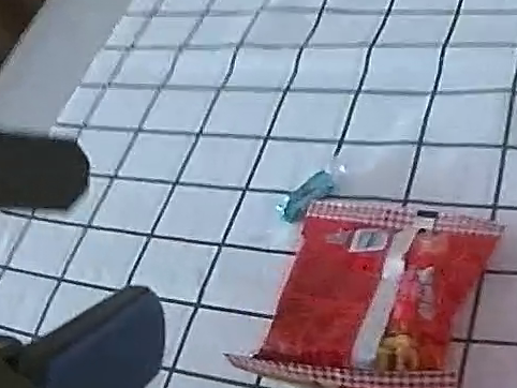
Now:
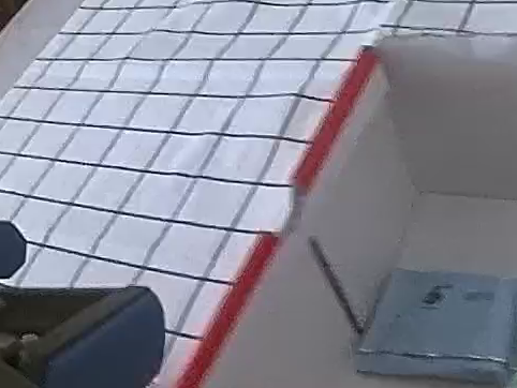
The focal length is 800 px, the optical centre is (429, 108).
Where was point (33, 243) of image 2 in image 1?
[181, 302]
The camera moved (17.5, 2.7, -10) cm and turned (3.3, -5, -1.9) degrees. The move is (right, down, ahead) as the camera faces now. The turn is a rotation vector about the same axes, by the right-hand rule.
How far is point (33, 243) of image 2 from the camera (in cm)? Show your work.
Match in image 1: (181, 302)
Lens distortion: too large to triangulate
Depth by eye ≈ 49.9 cm
